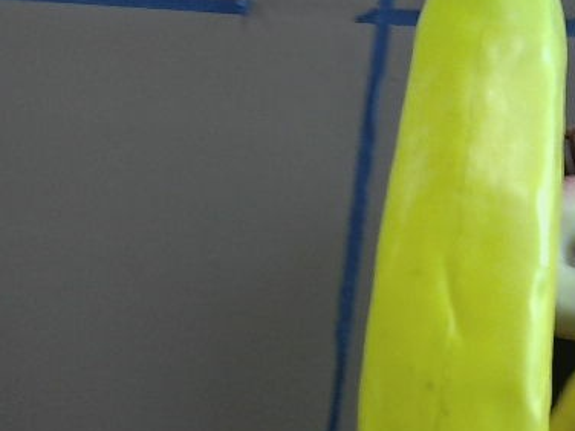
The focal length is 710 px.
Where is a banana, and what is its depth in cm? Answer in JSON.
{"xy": [456, 390], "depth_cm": 12.5}
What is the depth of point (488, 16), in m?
0.145
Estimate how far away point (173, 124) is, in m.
0.455
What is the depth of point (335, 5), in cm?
43.5
